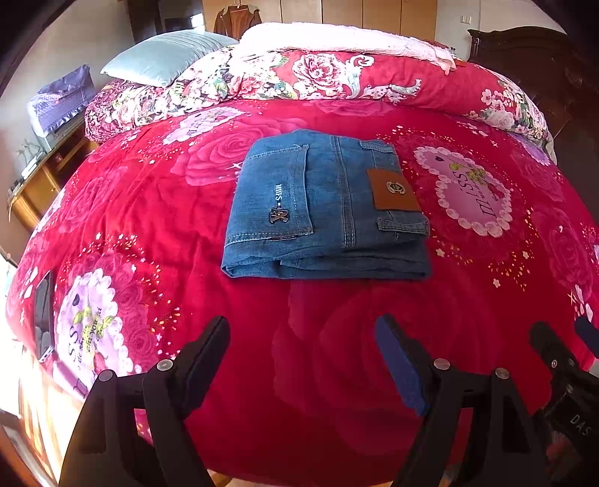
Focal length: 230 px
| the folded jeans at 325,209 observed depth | 23 centimetres |
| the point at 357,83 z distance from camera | 47 centimetres |
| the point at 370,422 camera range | 14 centimetres |
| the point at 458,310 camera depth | 19 centimetres |
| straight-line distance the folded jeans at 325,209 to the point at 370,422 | 20 centimetres |
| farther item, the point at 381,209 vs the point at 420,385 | The point at 381,209 |
